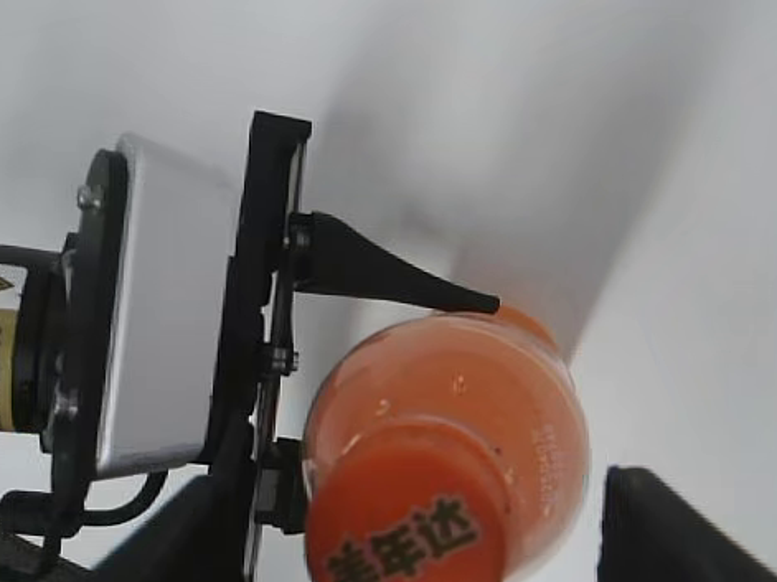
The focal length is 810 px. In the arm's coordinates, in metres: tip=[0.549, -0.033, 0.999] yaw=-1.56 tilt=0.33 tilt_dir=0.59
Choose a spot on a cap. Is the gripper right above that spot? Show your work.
Cap: pixel (406, 554)
Going straight down, the gripper lands at: (420, 535)
Offset right in the image ~ -0.001 m
Offset up in the image ~ 0.001 m
Image right, in the arm's axes = (cos(yaw), sin(yaw)) = (cos(-1.56), sin(-1.56)) = (0.011, -1.000)
Image up, in the arm's axes = (-sin(yaw), cos(yaw)) = (1.000, 0.011)
Move = offset right * image right + offset up * image up = -0.001 * (0.011, -1.000) + 0.001 * (1.000, 0.011) = (0.001, 0.001) m
Goal = tip + move = (0.549, -0.033) + (0.001, 0.001) = (0.550, -0.032) m
Distance to move = sqrt(0.001**2 + 0.001**2) = 0.001 m
Lined up (within 0.02 m)? 0.001 < 0.02, so yes
